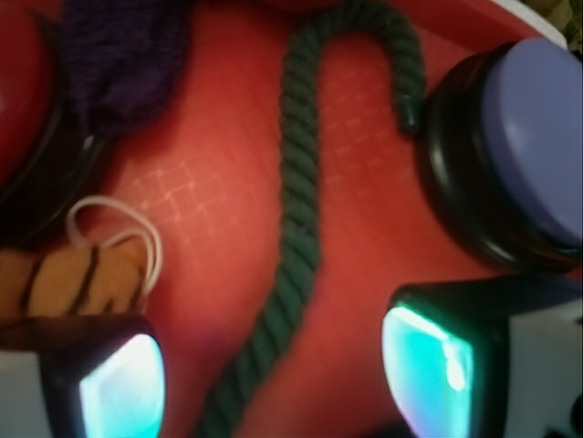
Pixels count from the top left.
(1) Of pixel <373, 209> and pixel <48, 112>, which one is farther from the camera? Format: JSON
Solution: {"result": "pixel <373, 209>"}
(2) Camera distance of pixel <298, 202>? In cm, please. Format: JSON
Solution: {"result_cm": 9.7}
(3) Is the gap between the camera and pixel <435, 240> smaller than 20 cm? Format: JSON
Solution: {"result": true}
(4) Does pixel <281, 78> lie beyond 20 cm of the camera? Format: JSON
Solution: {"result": false}
